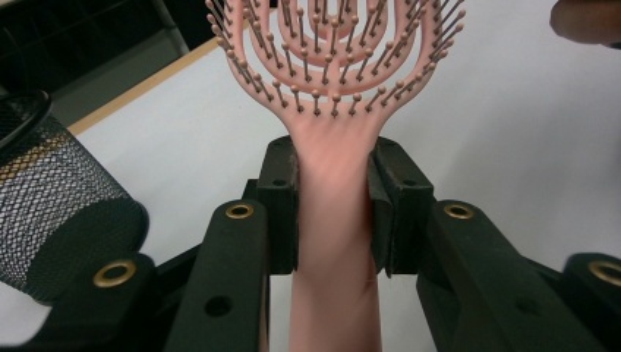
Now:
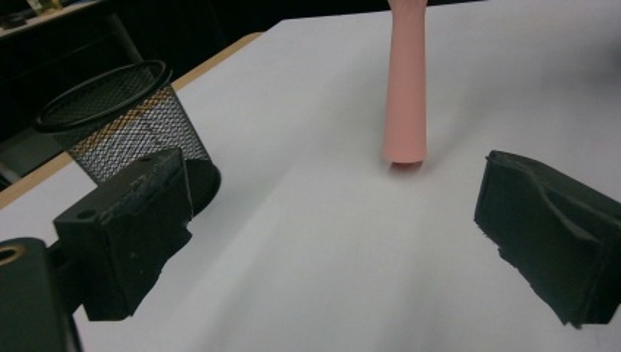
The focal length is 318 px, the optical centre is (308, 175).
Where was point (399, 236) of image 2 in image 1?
out of view
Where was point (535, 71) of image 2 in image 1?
[608, 121]
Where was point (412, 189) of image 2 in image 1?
hidden
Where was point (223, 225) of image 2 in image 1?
hidden
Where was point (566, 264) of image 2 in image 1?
on the gripper
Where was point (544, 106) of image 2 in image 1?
[609, 196]
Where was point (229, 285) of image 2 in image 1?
out of view
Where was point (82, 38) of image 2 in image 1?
out of view
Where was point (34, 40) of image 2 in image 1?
out of view
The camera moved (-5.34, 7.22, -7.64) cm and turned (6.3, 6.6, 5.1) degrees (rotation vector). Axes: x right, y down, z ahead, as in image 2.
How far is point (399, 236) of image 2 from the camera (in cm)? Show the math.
In image 1: out of view, so can't triangulate
Estimated depth ~ 18.8 cm
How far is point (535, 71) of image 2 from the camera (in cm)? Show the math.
In image 1: (608, 121)
Lens distortion: small
With the camera's turn undone = (608, 121) rotated by (-6.3, -6.6, -5.1) degrees = (538, 138)
Shift in y = 138 - 71 = 67 px
Pixels from centre = 138 - 175 = -37 px
Depth = (focal length * move down - pixels from centre * move ahead) / shift = (318 * 7.22 - (-37) * (-7.64)) / 67 = (2295.96 - 282.68) / 67 = 2013.28 / 67 = 30.0 cm
